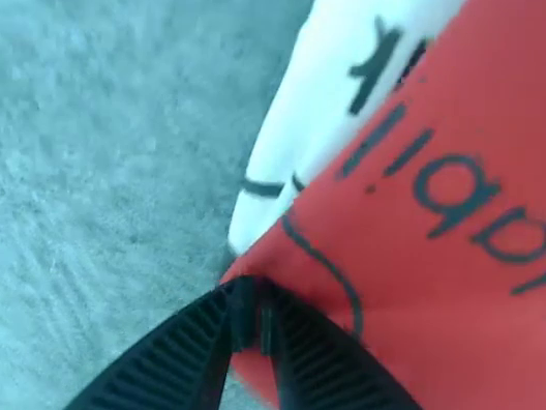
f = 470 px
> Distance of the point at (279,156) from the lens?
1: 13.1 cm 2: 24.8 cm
1
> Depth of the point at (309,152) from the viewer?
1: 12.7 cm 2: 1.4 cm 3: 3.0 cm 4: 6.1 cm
1
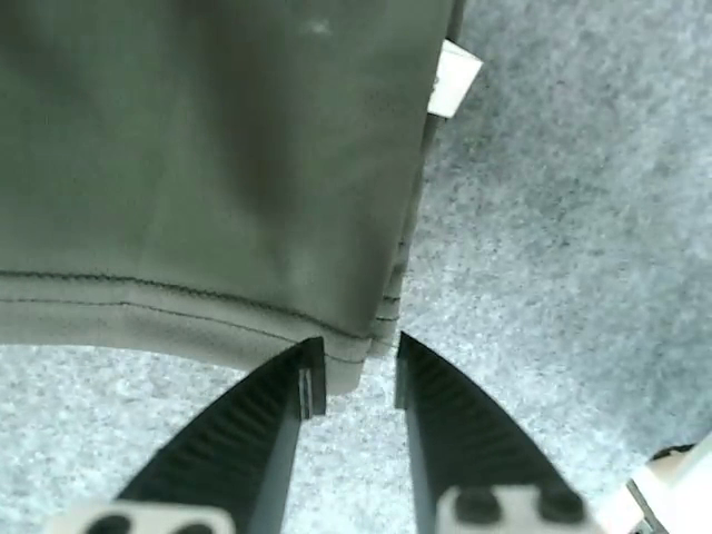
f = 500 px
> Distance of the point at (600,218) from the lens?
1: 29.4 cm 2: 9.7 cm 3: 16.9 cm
3
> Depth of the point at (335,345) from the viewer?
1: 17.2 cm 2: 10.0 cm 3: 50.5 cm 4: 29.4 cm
1
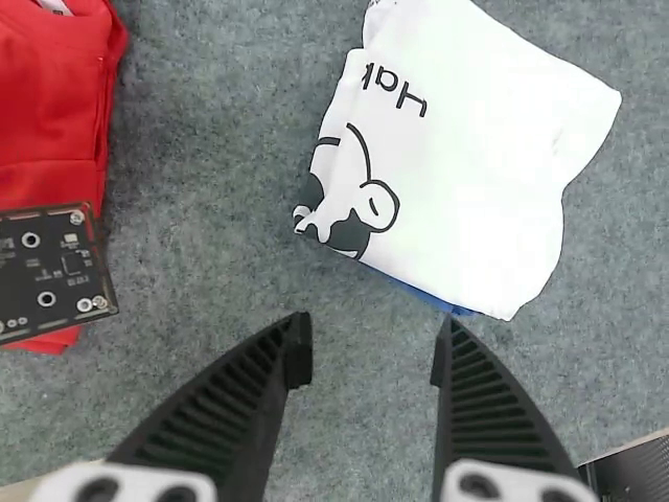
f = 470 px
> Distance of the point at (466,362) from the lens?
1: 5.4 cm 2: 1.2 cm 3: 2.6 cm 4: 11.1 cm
4
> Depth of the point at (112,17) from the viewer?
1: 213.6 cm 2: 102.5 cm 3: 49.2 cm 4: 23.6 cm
4
